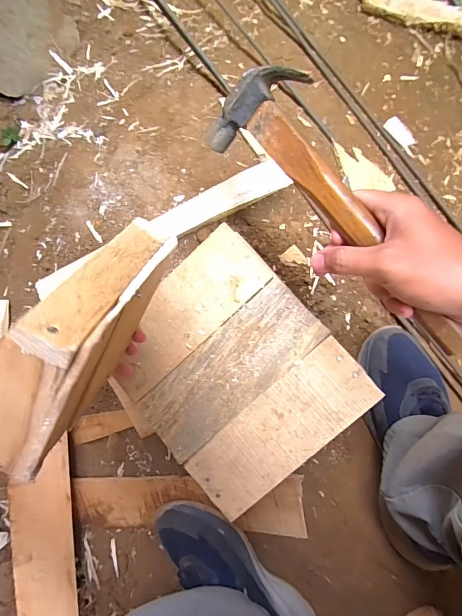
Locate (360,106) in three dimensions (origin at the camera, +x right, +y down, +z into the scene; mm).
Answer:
(211, -327, 582)

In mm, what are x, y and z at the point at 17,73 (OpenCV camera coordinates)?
(-360, -396, 605)

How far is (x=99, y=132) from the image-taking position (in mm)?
597

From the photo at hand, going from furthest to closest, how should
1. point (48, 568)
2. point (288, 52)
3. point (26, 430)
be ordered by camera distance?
point (288, 52)
point (48, 568)
point (26, 430)

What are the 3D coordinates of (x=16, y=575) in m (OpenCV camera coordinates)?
(-0.330, 0.412, 0.552)

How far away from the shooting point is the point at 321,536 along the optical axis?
1.602ft

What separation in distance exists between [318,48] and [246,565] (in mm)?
815

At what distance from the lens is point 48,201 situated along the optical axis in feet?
1.924

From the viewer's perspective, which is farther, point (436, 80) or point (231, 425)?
point (436, 80)

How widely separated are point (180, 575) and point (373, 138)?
2.367ft

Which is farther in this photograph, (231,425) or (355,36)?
(355,36)

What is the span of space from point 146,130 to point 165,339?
343 millimetres

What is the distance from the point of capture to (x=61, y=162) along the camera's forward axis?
0.584 metres

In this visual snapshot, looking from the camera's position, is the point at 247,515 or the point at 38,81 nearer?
the point at 247,515

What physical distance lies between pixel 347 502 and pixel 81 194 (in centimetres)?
58.1

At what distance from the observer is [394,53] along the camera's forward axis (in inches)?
23.40

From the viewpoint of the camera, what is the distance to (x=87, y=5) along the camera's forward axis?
65.4cm

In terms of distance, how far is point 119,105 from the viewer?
59.8cm

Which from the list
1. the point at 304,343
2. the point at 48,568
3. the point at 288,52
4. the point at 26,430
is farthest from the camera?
the point at 288,52

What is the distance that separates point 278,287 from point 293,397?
0.128 m

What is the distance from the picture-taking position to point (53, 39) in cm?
62.5

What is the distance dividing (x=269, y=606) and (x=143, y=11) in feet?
3.248

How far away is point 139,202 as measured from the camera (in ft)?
1.705
